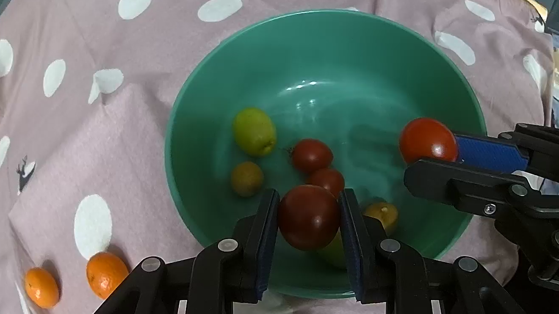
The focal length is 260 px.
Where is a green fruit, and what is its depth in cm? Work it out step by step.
Location: (254, 130)
Opposite edges: (242, 109), (265, 155)
Size in pixels = √((265 - 242)² + (155 - 109)²) = 51 px
Actual size ≈ 4.2 cm
Depth = focal length × actual size / size in pixels = 260 × 4.2 / 51 = 21.4 cm
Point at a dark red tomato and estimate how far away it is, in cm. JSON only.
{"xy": [308, 214], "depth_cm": 10.5}
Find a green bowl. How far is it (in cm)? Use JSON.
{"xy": [344, 79], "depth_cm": 24.4}
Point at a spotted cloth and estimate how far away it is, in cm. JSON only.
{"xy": [84, 115], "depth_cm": 22.5}
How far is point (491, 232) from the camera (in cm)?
17.5
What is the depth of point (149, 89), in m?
0.238
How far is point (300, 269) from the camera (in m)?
0.151
